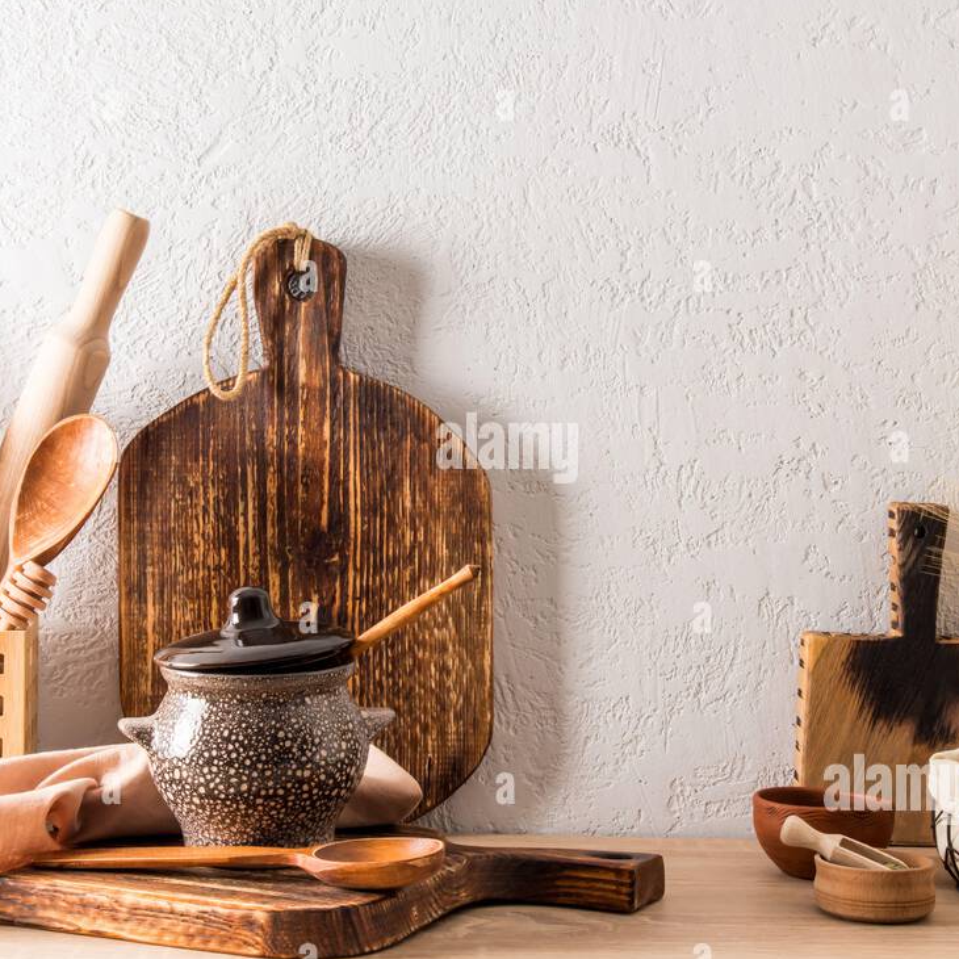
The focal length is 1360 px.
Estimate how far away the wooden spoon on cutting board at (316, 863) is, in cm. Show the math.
Opposite edges: (32, 863), (442, 863)
Actual size parallel to the image plane ≈ 26.6 cm
Size in pixels = 442 - 32 = 410 px
Depth = focal length * actual size / size in pixels = 1360 * 26.6 / 410 = 88.2 cm
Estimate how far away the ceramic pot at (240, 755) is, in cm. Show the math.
Opposite edges: (119, 724), (393, 719)
Actual size parallel to the image plane ≈ 18.1 cm
Size in pixels = sqrt((393 - 119)^2 + (724 - 719)^2) = 274 px
Depth = focal length * actual size / size in pixels = 1360 * 18.1 / 274 = 89.8 cm
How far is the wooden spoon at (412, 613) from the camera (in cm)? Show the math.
Opposite edges: (351, 651), (477, 566)
Actual size parallel to the image plane ≈ 10.8 cm
Size in pixels = sqrt((477 - 351)^2 + (651 - 566)^2) = 152 px
Depth = focal length * actual size / size in pixels = 1360 * 10.8 / 152 = 96.6 cm
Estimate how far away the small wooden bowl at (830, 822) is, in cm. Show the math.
Opposite edges: (753, 831), (893, 831)
Actual size parallel to the image plane ≈ 10.3 cm
Size in pixels = 893 - 753 = 140 px
Depth = focal length * actual size / size in pixels = 1360 * 10.3 / 140 = 100.1 cm
